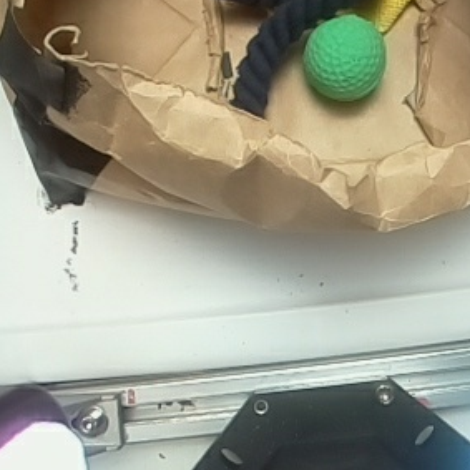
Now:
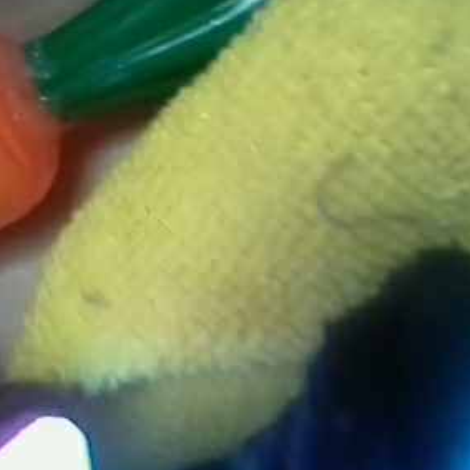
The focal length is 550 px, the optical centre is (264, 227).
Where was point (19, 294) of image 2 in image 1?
out of view
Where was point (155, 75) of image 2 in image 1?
out of view
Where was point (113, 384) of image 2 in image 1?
out of view
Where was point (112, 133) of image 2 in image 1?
out of view
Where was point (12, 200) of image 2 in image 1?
out of view
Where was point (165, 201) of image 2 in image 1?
out of view
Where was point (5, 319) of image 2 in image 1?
out of view
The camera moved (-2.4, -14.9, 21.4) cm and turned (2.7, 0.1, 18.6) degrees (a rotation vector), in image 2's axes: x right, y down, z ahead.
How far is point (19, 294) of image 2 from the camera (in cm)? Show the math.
Match in image 1: out of view, so can't triangulate
Depth by eye ≈ 8.3 cm
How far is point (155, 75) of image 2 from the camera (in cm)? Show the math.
Match in image 1: out of view, so can't triangulate
Depth by eye ≈ 6.9 cm
